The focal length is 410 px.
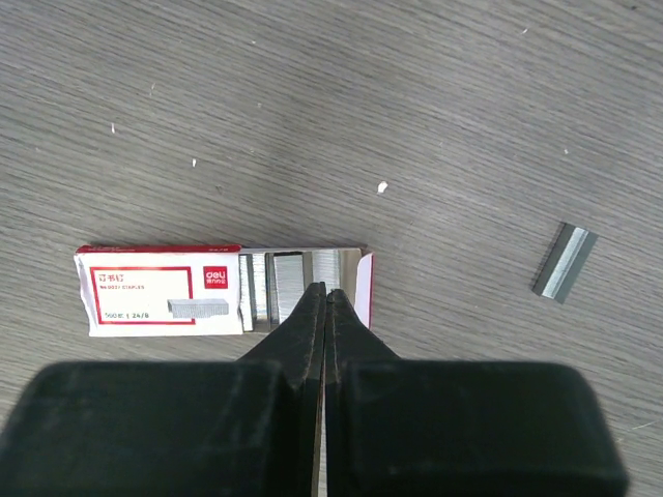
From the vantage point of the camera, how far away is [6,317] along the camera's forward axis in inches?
7.28

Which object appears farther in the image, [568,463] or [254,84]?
[254,84]

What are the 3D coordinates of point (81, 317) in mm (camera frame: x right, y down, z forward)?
(-117, 32, 186)

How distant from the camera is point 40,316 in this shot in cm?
18.5

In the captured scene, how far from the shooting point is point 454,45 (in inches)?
6.40

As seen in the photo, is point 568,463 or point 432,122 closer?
point 568,463

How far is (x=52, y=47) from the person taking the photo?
156 millimetres

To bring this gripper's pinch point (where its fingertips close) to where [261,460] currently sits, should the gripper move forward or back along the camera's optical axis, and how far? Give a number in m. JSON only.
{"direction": "back", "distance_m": 0.111}

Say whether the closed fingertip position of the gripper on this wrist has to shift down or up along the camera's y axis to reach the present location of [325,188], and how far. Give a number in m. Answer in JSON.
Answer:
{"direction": "up", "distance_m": 0.043}

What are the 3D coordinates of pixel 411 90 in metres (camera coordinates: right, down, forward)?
(0.032, -0.065, 0.166)

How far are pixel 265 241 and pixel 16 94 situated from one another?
114 millimetres

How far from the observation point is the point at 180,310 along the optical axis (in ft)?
0.574

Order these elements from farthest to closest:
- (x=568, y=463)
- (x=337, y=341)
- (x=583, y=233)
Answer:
(x=583, y=233)
(x=337, y=341)
(x=568, y=463)

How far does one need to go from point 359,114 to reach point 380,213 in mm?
43

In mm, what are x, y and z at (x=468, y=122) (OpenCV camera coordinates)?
(57, -53, 171)

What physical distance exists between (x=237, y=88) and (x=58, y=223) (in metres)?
0.097

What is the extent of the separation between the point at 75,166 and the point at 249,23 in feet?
0.305

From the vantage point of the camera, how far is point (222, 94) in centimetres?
16.3

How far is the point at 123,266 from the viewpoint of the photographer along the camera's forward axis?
169 mm

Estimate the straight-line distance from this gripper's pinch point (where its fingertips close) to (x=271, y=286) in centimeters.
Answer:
3.9

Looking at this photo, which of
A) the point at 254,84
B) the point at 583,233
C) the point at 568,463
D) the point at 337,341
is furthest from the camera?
the point at 583,233

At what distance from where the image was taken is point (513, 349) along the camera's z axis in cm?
20.1

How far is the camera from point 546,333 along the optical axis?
0.656 feet

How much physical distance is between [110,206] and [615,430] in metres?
0.279

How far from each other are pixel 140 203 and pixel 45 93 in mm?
55

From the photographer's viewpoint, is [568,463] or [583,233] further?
[583,233]

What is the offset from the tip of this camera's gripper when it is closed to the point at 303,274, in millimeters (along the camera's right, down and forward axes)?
(-11, -6, 33)
